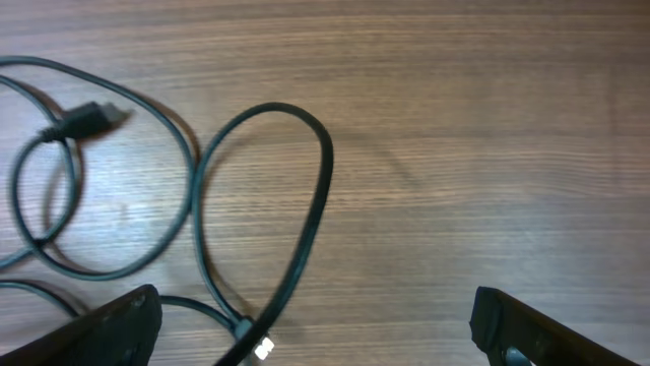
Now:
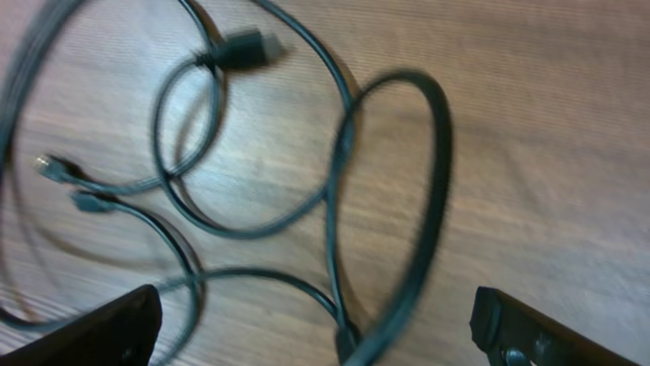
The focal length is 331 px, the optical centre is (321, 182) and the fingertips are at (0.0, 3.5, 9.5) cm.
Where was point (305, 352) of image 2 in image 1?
[202, 356]
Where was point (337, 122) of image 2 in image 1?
[186, 159]
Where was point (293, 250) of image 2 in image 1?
[168, 273]
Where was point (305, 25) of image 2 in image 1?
[135, 92]
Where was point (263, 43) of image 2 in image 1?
[102, 110]
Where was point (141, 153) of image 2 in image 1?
[5, 229]
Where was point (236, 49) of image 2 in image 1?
[75, 119]
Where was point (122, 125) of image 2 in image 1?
out of view
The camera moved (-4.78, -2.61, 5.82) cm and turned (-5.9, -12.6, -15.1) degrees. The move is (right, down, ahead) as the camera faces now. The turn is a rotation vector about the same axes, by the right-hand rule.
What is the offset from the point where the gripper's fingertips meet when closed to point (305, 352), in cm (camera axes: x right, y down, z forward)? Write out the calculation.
Same point in image 1: (202, 356)
Lens distortion: small
Without the rotation = (202, 356) rotated by (5.9, 12.6, 15.1) degrees = (250, 282)
Disparity in y = 282 - 352 = -70 px
Pixels from centre = 282 - 182 = 100 px
Depth = (focal length × move down - pixels from centre × move ahead) / disparity = (331 × (-2.61) - 100 × 5.82) / (-70) = (-863.91 - 582) / (-70) = -1445.91 / (-70) = 20.7 cm
Right of the camera ≈ -1.0 cm
Down from the camera ≈ 10.8 cm
Offset = (right, down, depth) - fingertips = (-1.0, 10.8, 20.7) - (0.0, 3.5, 9.5) = (-1.0, 7.3, 11.2) cm
Is that point where the fingertips would close? no
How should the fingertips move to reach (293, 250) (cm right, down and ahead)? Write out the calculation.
Same point in image 1: (168, 273)
Lens distortion: small
Without the rotation = (168, 273) rotated by (5.9, 12.6, 15.1) degrees = (238, 202)
Disparity in x = 238 - 293 = -55 px
Pixels from centre = 238 - 321 = -83 px
Depth = (focal length × move right - pixels from centre × move ahead) / disparity = (331 × (-4.78) - (-83) × 5.82) / (-55) = (-1582.18 - (-483.06)) / (-55) = -1099.12 / (-55) = 20.0 cm
Right of the camera = (x - centre x) × depth / focal length = (293 - 321) × 20.0 / 331 = -1.7 cm
Down from the camera = (y - centre y) × depth / focal length = (250 - 182) × 20.0 / 331 = 4.1 cm
Offset = (right, down, depth) - fingertips = (-1.7, 4.1, 20.0) - (0.0, 3.5, 9.5) = (-1.7, 0.6, 10.5) cm
Is that point where the fingertips would close? no
